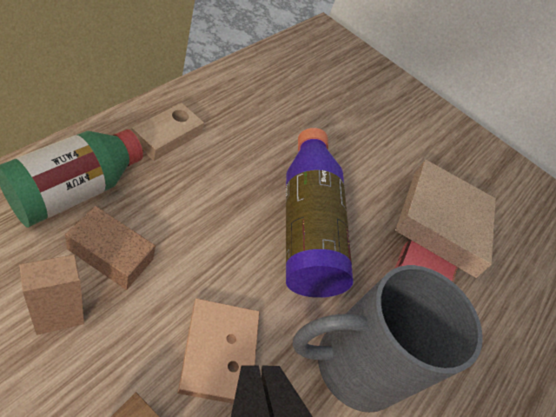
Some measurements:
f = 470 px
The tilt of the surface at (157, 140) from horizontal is 0°.
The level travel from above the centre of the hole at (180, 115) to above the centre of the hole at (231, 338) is 228 millimeters.
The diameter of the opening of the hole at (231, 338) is 8 millimeters.
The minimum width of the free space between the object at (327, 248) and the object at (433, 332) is 19 millimeters.
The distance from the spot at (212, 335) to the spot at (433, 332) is 160 millimeters.
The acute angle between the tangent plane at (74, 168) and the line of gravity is 58°.
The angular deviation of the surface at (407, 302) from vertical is 0°.
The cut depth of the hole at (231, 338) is 4 millimeters.
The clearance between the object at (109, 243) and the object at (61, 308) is 27 millimeters.
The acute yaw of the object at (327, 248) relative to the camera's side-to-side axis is 89°.
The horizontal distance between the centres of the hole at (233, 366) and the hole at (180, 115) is 248 millimeters.
